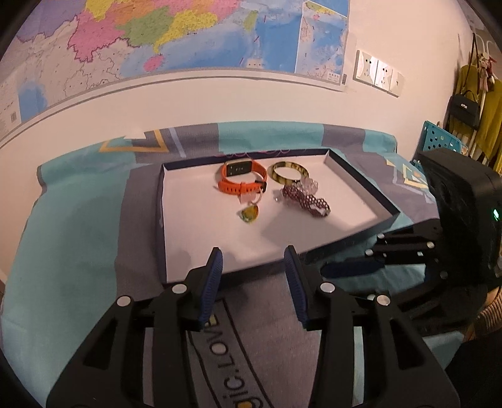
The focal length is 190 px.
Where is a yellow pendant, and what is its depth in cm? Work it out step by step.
Position in the image: (248, 214)
Edge pixels: (242, 219), (257, 208)
Apparent size = sqrt((257 - 242)^2 + (219 - 208)^2) = 19 px
Real size: about 2.3 cm
Depth = focal length * real size / apparent size = 190 * 2.3 / 19 = 23.0 cm
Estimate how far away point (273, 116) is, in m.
0.386
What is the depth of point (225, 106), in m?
0.340
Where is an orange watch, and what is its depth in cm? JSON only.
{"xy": [241, 166], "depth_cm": 28.3}
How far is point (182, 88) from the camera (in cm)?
28.9
